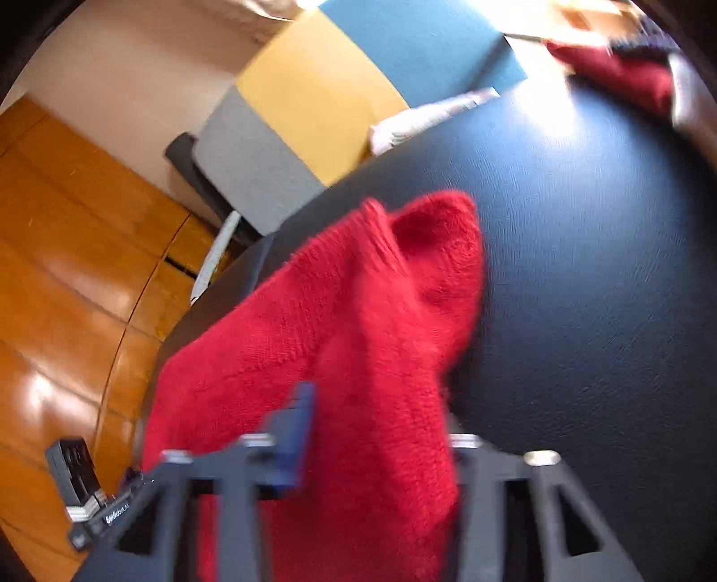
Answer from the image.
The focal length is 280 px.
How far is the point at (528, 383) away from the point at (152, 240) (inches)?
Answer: 61.0 in.
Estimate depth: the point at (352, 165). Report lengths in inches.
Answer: 30.3 in.
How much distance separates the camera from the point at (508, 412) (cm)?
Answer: 9.7 cm.
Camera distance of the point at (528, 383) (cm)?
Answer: 9.7 cm.
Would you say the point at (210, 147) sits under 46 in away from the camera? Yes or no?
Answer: Yes.
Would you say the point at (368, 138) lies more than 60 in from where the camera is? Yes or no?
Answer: No.
